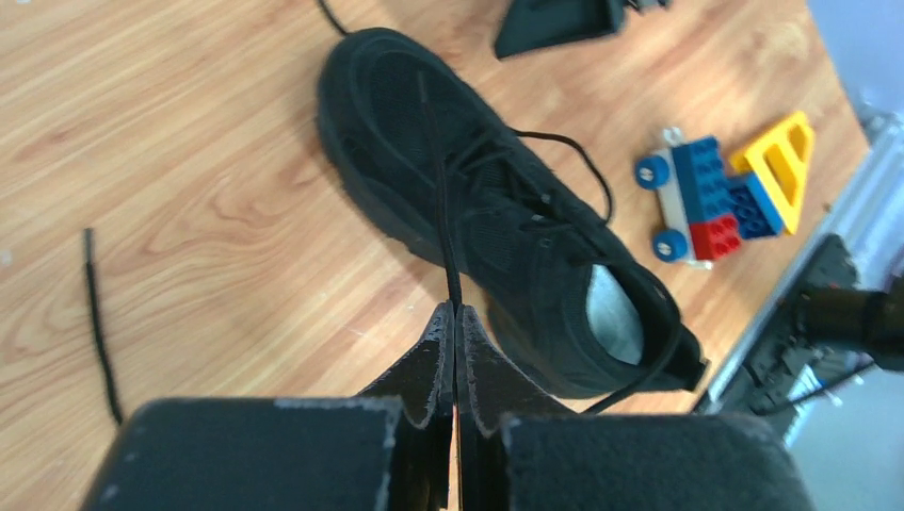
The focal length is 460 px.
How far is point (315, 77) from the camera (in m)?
0.28
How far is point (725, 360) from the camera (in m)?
0.43
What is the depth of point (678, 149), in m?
0.36
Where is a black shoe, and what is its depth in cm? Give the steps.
Location: (532, 242)
Edge pixels: (337, 46), (681, 389)
Size in pixels = √((681 - 337)² + (389 - 46)²) = 486 px
Real size ≈ 26.4 cm
Distance from the camera = focal length · real size / size in pixels = 460 · 26.4 / 486 = 25.0 cm
